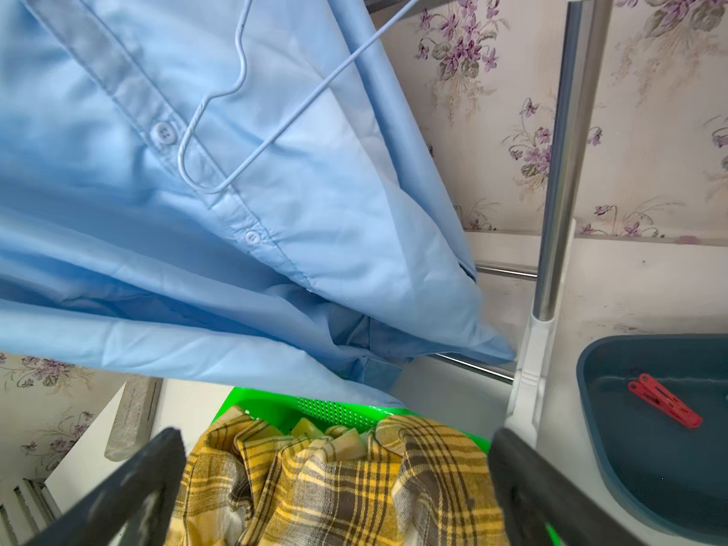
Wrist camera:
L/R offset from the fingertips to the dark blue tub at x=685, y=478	Right: 33cm.
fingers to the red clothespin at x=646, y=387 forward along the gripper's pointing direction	18cm.
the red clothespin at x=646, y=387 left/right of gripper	Right.
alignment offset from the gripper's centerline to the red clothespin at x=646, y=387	Right: 33cm, down: 16cm.
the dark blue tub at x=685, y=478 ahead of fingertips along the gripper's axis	12cm.
